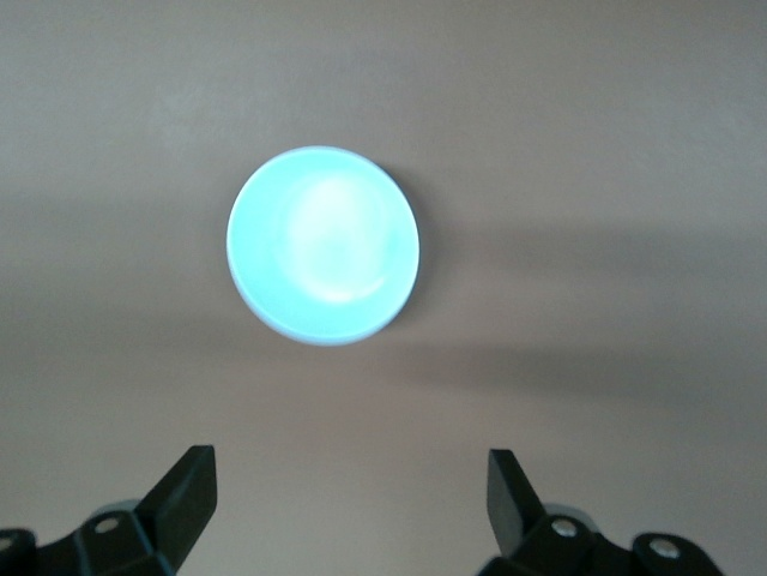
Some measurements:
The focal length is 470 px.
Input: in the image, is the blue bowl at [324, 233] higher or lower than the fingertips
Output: higher
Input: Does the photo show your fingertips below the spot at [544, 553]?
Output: no
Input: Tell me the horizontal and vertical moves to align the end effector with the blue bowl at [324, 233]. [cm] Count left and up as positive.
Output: (+3.1, +8.0)
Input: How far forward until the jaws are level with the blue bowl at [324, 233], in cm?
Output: 16.7
